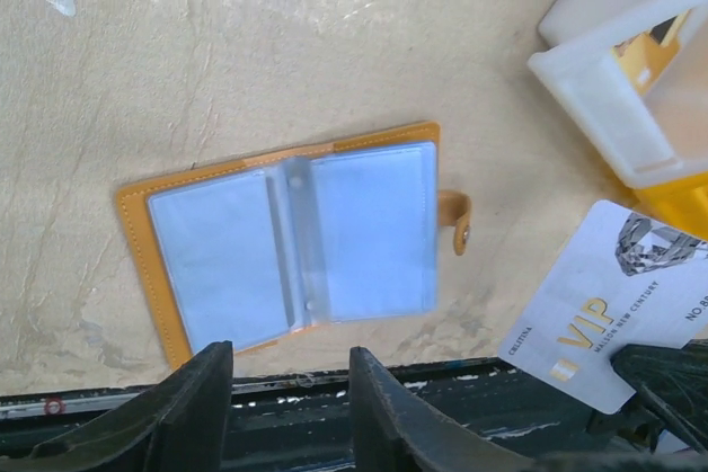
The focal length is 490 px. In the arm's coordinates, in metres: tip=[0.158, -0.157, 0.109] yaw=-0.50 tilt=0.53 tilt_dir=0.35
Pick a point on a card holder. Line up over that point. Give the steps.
Card holder: at (282, 239)
Going straight down, the gripper lands at: (223, 244)
Offset right in the image ≈ 0.030 m
Offset up in the image ≈ -0.002 m
Image right, in the arm's axes = (cos(yaw), sin(yaw)) = (cos(-0.50), sin(-0.50)) = (0.878, -0.479)
Image up, in the arm's axes = (-sin(yaw), cos(yaw)) = (0.479, 0.878)
Move = offset right × image right + offset up × image up = 0.030 × (0.878, -0.479) + (-0.002) × (0.479, 0.878) = (0.025, -0.016) m
New position = tip + move = (0.158, -0.157) + (0.025, -0.016) = (0.183, -0.173) m
Length of the move = √(0.025² + (-0.016)²) = 0.030 m
Lined up already (within 0.02 m)? 0.030 ≥ 0.02, so no
